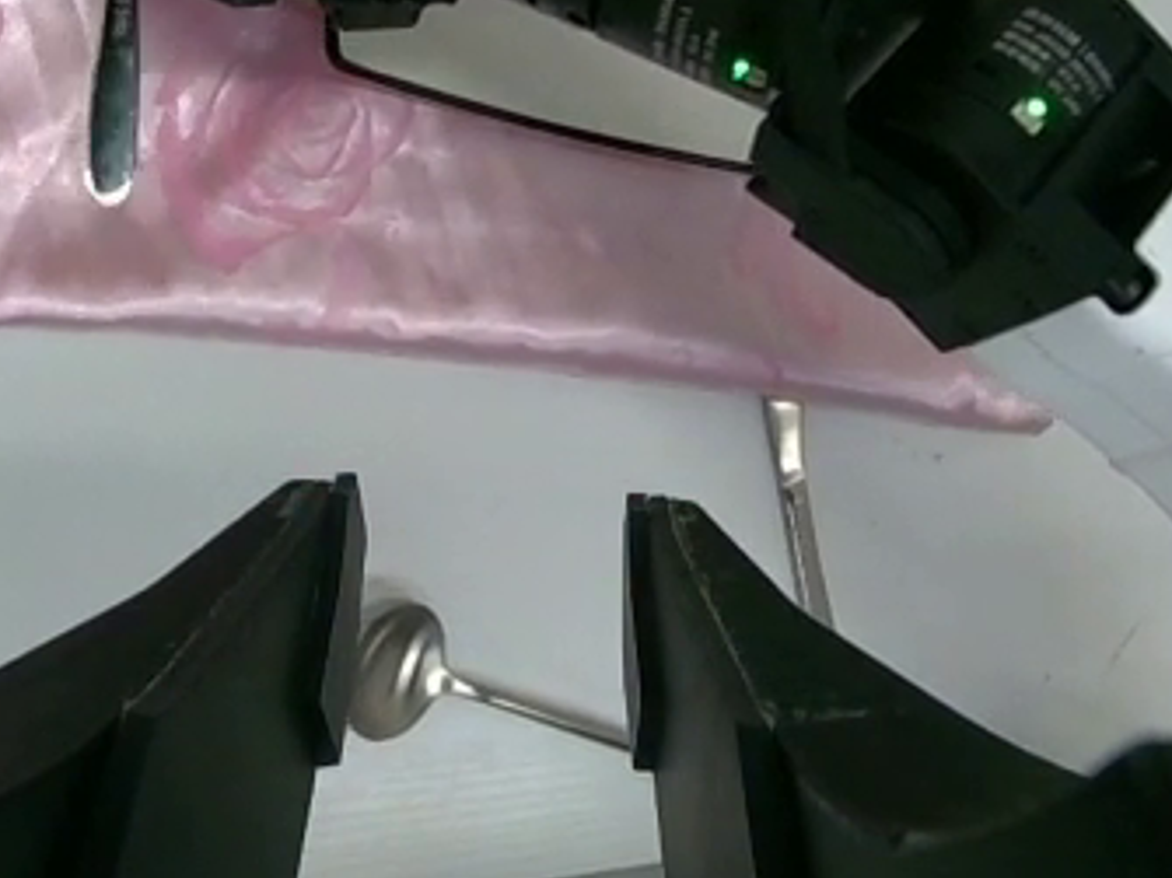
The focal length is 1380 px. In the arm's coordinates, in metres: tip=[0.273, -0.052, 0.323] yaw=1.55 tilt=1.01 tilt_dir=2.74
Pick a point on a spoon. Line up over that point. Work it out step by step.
Spoon: at (404, 641)
Spot straight below the gripper: (3, 431)
Offset right in the picture ≈ 0.129 m
Offset up in the picture ≈ -0.072 m
Picture right, in the arm's axes = (cos(yaw), sin(yaw)) = (cos(1.55), sin(1.55)) = (0.021, 1.000)
Picture up, in the arm's axes = (-sin(yaw), cos(yaw)) = (-1.000, 0.021)
Move = offset right × picture right + offset up × picture up = 0.129 × (0.021, 1.000) + (-0.072) × (-1.000, 0.021) = (0.075, 0.127) m
Goal = tip + move = (0.273, -0.052) + (0.075, 0.127) = (0.348, 0.075) m
Length of the move = √(0.075² + 0.127²) = 0.147 m
Lined up before the move (within 0.02 m)? 0.147 ≥ 0.02, so no
